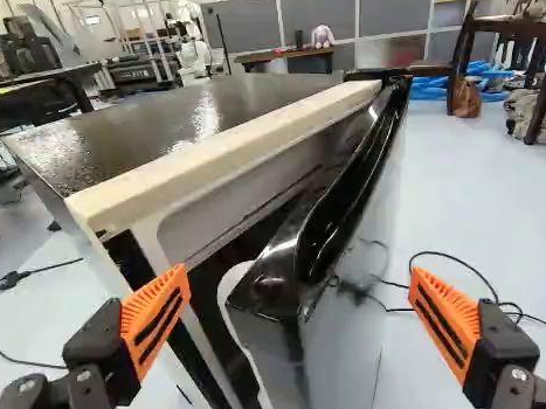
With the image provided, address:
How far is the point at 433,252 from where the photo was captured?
117.6cm

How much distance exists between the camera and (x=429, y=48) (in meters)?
3.311

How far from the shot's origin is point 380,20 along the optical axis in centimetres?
316.6

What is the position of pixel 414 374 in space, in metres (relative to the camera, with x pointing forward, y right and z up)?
(0.766, 0.414, -0.501)

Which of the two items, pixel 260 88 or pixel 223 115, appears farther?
pixel 260 88

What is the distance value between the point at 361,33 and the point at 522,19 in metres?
1.690

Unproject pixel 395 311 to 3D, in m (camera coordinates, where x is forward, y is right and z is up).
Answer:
(0.957, 0.442, -0.387)

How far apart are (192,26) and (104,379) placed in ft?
9.878

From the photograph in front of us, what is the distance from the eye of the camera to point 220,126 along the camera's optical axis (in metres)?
0.324

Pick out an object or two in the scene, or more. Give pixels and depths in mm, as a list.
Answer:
- fridge (149, 144): 306 mm
- pale strip (230, 154): 256 mm

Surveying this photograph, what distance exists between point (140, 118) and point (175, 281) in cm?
32.2

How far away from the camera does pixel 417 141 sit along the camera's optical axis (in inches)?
87.11

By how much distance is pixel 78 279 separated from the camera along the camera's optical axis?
4.744 ft

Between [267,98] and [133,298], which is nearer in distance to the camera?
[133,298]

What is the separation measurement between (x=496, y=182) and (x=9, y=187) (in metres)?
3.820

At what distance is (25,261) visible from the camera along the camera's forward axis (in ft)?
5.454

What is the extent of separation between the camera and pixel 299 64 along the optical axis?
323.3 cm

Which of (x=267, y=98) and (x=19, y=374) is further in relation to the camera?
(x=19, y=374)
